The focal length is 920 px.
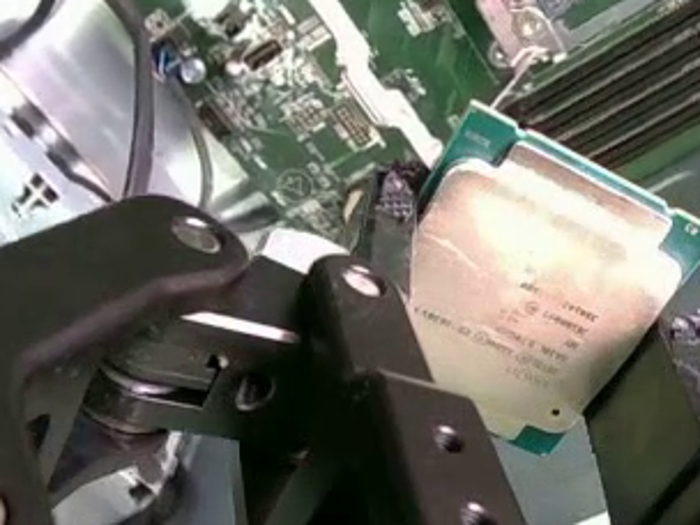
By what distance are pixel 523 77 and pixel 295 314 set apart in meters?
0.202

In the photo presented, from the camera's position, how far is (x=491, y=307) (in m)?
0.148

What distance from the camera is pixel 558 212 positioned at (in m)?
0.140

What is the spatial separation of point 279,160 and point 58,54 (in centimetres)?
8.1

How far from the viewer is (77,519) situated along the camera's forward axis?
302mm

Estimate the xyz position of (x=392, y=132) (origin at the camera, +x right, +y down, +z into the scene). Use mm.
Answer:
(15, -43, 310)

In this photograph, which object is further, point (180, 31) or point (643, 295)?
point (180, 31)

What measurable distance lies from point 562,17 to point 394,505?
23.4 cm

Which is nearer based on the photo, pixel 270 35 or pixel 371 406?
pixel 371 406

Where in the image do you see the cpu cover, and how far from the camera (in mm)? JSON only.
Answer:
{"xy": [360, 56], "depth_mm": 243}

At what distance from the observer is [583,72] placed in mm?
291

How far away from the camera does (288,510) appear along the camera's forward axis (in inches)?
3.96

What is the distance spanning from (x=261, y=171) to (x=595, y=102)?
11.5 centimetres

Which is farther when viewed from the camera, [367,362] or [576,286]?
[576,286]

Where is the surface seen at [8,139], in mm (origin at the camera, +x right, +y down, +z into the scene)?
(-85, -30, 242)

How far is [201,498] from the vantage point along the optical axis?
33.1cm

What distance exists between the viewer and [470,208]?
0.140 meters

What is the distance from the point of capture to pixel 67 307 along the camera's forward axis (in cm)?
9.0
